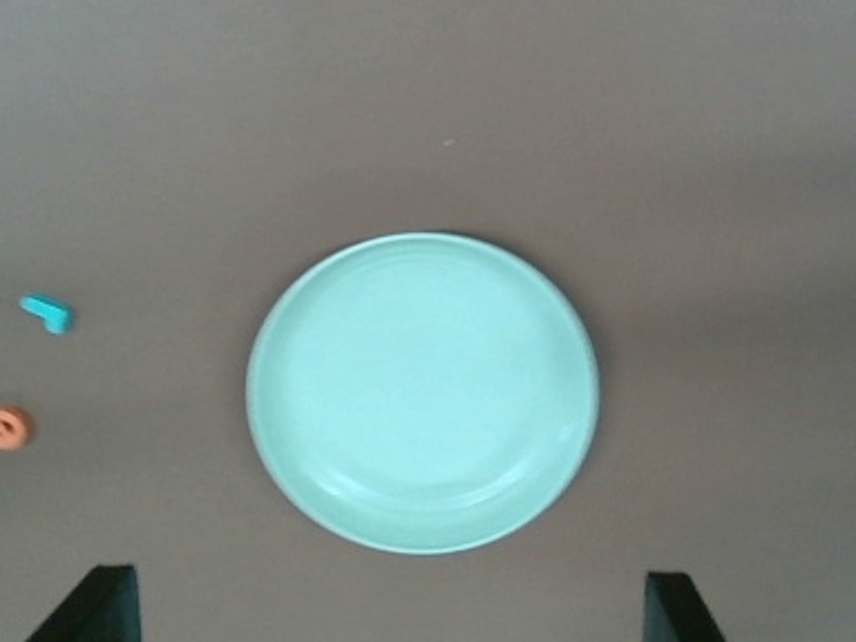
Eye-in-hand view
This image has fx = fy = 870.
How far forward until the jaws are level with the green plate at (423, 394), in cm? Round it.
approximately 35 centimetres
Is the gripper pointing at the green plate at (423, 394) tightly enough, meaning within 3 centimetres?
nope
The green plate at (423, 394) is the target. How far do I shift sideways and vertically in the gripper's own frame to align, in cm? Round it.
1 centimetre to the left; 5 centimetres down
